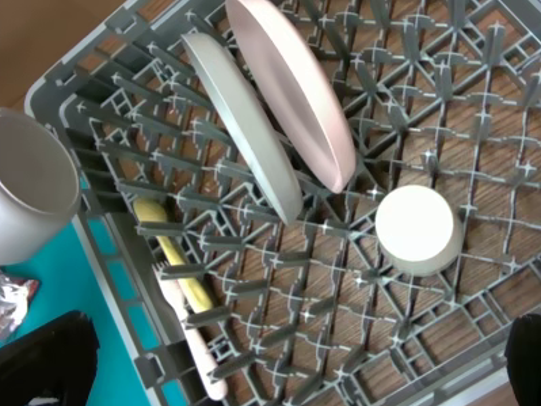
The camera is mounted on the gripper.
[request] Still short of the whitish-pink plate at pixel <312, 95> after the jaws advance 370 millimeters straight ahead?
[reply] no
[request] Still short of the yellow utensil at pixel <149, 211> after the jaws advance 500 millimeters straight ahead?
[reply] no
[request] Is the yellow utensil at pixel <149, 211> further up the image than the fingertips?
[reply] yes
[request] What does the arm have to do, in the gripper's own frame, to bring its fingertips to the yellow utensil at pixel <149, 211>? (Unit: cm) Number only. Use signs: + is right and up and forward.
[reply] (-17.4, -17.4, 36.3)
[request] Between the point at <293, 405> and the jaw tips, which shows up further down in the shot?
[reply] the point at <293, 405>
